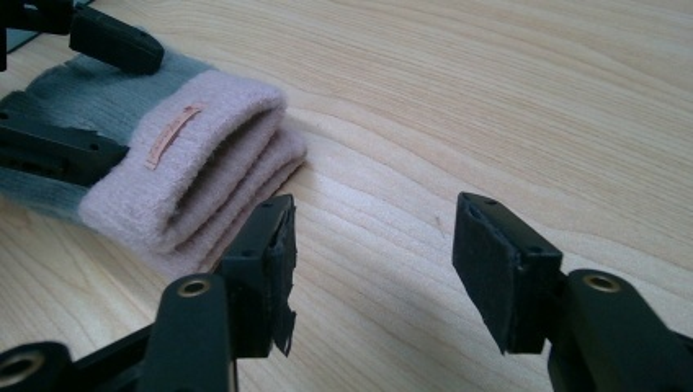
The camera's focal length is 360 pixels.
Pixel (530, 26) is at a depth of 20.2 cm.
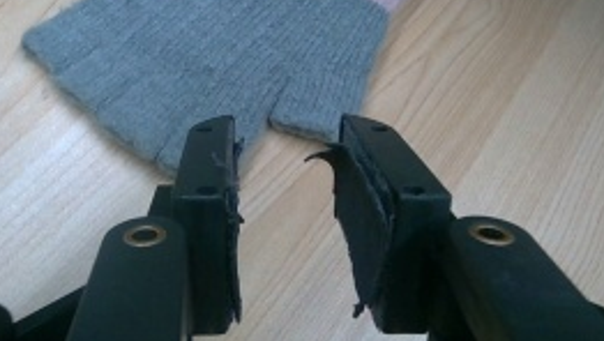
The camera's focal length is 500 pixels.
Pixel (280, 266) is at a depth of 16.0 cm.
